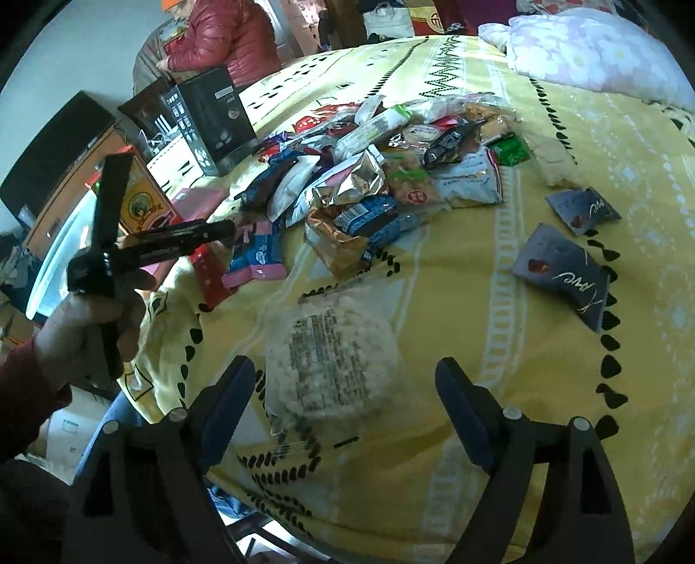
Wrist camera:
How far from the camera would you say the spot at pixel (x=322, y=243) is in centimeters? The camera is 19.0 centimeters from the spot at pixel (x=322, y=243).
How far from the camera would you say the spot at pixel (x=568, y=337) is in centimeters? The camera is 12.1 centimeters from the spot at pixel (x=568, y=337).
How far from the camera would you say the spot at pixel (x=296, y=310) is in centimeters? The camera is 16.9 centimeters from the spot at pixel (x=296, y=310).
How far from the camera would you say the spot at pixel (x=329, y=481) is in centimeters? The camera is 12.1 centimeters from the spot at pixel (x=329, y=481).
